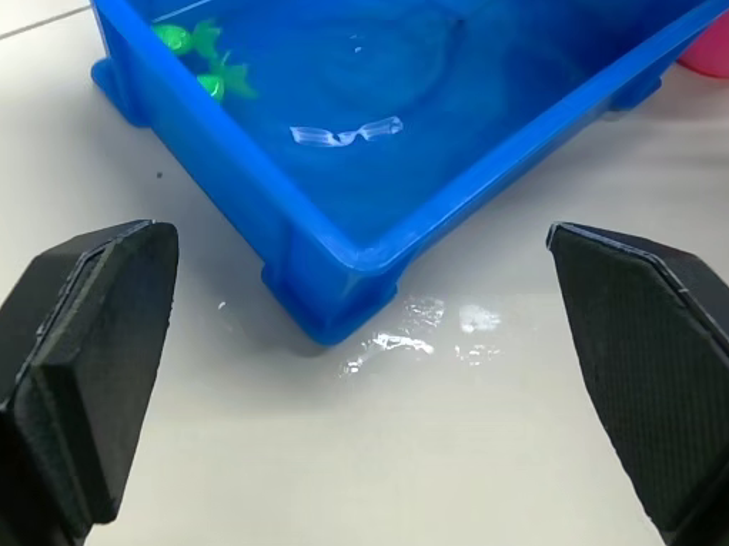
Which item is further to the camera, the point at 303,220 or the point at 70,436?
the point at 303,220

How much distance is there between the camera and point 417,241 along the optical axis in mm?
186

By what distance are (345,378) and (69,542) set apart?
18.5 centimetres

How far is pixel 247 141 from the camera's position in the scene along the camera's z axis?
0.609ft

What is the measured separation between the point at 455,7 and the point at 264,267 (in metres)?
0.21

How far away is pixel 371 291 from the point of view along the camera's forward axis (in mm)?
219

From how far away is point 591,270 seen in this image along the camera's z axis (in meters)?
0.09

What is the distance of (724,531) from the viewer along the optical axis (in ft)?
0.21

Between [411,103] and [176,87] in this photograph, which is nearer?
[176,87]

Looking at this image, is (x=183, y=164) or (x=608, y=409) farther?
(x=183, y=164)

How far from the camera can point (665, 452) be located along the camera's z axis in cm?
7.1

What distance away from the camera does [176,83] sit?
19.1 cm

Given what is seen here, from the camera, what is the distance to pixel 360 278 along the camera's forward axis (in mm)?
181

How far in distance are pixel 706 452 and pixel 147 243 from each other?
7.5 cm

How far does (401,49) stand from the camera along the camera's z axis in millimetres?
311

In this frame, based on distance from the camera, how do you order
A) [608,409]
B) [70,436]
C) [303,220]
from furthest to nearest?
1. [303,220]
2. [608,409]
3. [70,436]

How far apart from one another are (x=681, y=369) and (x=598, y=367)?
0.02 meters

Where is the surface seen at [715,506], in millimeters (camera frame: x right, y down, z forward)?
(39, 26, 65)

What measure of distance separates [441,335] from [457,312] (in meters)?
0.01

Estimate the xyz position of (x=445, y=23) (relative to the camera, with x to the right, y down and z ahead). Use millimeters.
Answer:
(47, -145, 326)

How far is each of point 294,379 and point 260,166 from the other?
0.10 meters

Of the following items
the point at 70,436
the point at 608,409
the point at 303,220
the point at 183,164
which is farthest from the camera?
the point at 183,164

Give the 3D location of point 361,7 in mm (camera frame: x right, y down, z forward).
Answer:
(-2, -151, 318)
